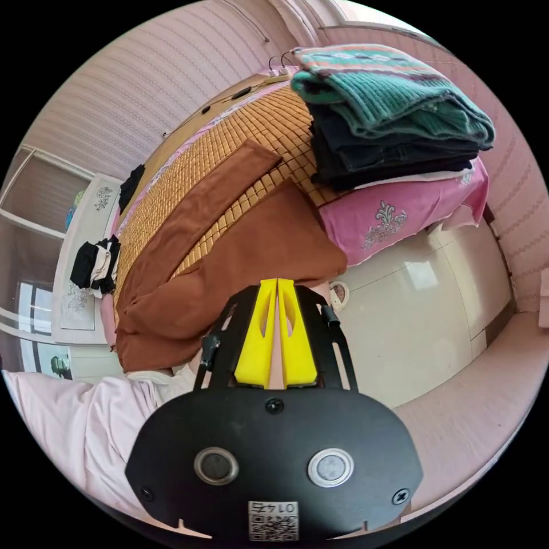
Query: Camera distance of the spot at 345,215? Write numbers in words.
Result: Twelve inches.
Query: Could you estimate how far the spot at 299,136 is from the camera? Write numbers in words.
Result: Fourteen inches.
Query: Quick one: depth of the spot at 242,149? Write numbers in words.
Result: Eighteen inches.
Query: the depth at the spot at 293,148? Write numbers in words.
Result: Fourteen inches.
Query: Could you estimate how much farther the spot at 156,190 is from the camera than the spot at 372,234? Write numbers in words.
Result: Nineteen inches.
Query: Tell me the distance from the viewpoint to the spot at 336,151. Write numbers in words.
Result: Seven inches.
